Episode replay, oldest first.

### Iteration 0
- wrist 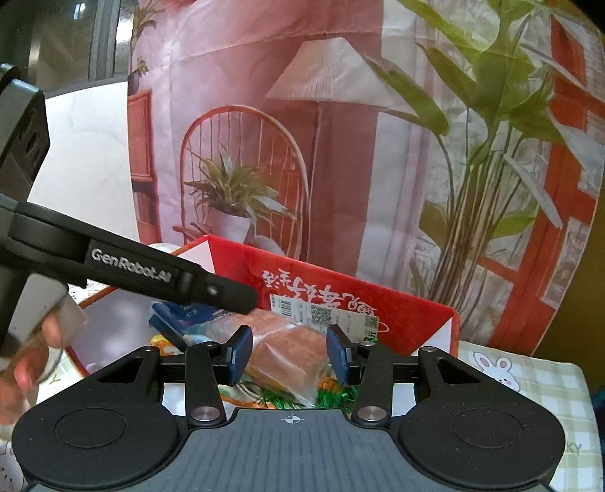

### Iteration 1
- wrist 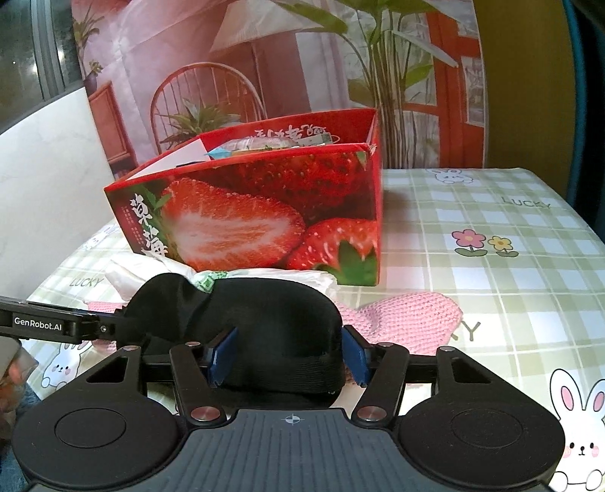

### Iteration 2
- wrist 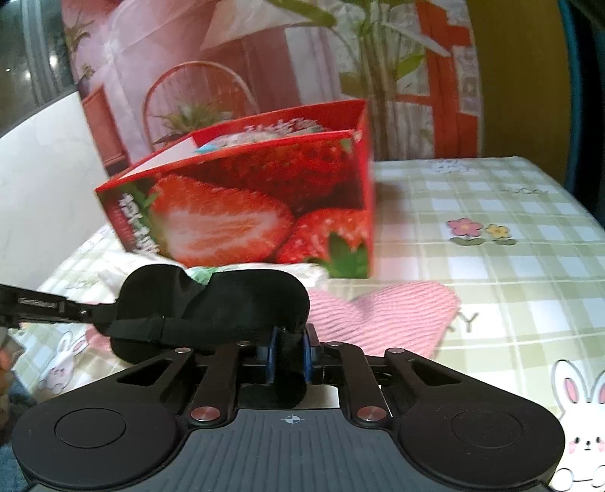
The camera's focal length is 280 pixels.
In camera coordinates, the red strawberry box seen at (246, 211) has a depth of 236 mm.
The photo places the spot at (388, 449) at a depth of 44 mm.
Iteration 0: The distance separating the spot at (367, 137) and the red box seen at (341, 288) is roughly 278 mm.
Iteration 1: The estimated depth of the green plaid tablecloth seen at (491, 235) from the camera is 270 mm.
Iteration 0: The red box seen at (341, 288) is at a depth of 286 mm.
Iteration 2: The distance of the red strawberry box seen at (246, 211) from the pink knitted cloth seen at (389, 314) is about 142 mm.
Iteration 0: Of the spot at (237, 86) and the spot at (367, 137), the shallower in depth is the spot at (367, 137).
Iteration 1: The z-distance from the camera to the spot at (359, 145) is 178 mm.
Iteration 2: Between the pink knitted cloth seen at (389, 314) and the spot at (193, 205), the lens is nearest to the pink knitted cloth seen at (389, 314).
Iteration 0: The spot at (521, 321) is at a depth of 354 mm.
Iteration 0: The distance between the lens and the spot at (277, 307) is 341 mm.
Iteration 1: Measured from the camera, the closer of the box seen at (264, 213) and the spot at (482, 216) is the box seen at (264, 213).
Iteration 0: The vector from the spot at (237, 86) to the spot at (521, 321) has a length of 718 mm.
